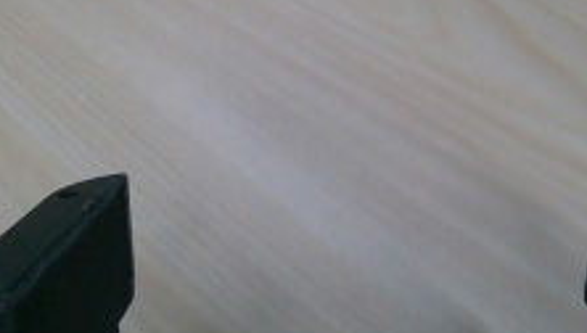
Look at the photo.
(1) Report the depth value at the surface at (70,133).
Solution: The estimated depth of the surface at (70,133) from the camera is 0.143 m.
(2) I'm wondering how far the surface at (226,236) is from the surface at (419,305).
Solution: A straight line from the surface at (419,305) to the surface at (226,236) would be 0.046 m long.
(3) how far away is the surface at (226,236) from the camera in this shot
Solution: The z-distance from the camera to the surface at (226,236) is 0.132 m.
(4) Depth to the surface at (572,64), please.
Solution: The estimated depth of the surface at (572,64) from the camera is 0.160 m.
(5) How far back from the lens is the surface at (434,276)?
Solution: From the viewpoint of this photo, the surface at (434,276) is 0.129 m away.
